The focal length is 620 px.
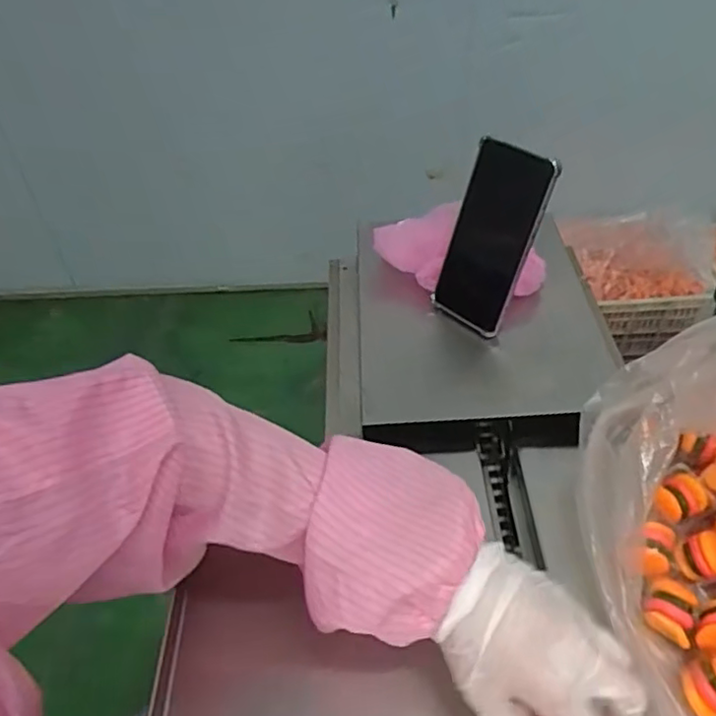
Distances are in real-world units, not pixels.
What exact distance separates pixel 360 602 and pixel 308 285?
5.186ft

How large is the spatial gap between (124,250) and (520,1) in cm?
115.1

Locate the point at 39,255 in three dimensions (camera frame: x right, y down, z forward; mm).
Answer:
(-859, -278, 1714)

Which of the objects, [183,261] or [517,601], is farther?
[183,261]

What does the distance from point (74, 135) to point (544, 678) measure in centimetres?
143.2

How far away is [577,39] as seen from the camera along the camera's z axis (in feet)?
3.91

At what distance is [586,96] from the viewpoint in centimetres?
133.8

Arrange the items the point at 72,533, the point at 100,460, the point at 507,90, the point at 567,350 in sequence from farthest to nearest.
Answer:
the point at 507,90 > the point at 567,350 > the point at 100,460 > the point at 72,533

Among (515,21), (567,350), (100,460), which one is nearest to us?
(100,460)

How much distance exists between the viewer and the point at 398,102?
1.38 meters

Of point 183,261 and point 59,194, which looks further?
point 183,261

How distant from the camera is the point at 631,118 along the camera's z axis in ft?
4.61

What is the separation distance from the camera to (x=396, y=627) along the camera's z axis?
0.33 meters

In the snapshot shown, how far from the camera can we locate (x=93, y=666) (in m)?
1.17

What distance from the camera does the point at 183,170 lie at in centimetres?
146.4

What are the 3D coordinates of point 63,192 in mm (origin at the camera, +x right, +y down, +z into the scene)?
(-700, -394, 1502)

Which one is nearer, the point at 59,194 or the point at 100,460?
the point at 100,460

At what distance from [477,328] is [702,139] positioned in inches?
49.97

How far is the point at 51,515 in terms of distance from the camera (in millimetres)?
295

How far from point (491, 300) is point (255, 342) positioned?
130.3cm

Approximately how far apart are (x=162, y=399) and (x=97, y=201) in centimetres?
134.5

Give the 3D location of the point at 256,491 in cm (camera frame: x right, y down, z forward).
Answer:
(-5.6, 7.4, 35.0)

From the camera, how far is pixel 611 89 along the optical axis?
1317 millimetres
